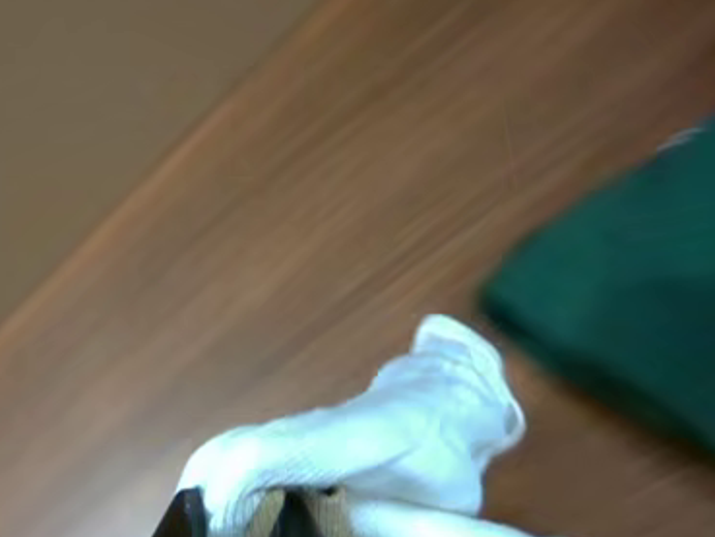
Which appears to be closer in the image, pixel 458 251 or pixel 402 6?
pixel 458 251

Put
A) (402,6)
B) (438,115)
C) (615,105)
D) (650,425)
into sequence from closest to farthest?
(650,425) < (615,105) < (438,115) < (402,6)

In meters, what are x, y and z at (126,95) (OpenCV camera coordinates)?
(-0.183, -0.138, 0.481)

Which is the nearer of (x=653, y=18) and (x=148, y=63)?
(x=653, y=18)

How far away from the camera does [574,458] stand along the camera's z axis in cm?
35.4

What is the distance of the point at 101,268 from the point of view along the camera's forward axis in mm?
546

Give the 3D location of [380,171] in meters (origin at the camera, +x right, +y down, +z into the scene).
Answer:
(0.014, -0.068, 0.453)

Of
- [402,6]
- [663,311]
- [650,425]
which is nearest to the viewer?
[663,311]

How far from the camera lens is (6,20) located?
0.385 metres

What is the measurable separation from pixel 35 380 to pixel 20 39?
0.308 metres

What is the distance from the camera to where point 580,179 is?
0.397m

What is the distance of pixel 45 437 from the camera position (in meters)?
0.520

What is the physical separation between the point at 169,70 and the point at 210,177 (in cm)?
9.1

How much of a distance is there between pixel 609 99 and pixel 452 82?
0.326 ft

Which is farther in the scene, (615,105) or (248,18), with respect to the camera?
(248,18)

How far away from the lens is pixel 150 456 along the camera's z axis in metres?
0.467

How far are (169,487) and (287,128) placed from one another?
0.958ft

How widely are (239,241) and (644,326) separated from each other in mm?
286

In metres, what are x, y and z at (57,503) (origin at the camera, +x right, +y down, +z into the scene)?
(-0.255, 0.200, 0.494)

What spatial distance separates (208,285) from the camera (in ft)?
1.607

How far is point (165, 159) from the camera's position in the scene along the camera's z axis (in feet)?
1.799

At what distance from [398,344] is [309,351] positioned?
0.064 meters

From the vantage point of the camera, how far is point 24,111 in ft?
1.441
